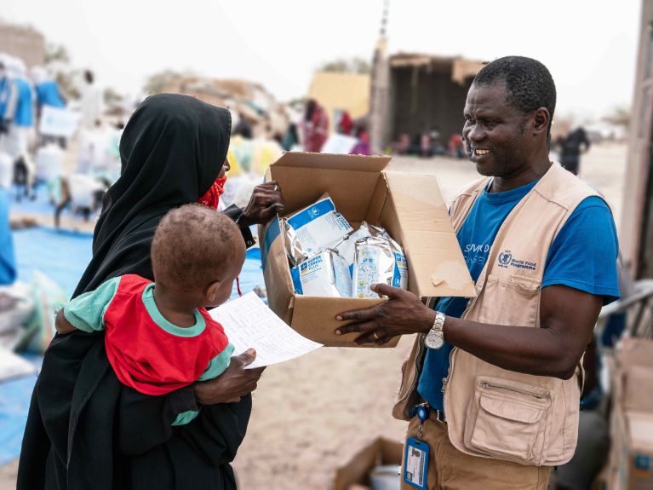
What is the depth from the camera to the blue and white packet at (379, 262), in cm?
184.6
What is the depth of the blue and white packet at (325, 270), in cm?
186.4
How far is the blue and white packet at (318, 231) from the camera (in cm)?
202.5
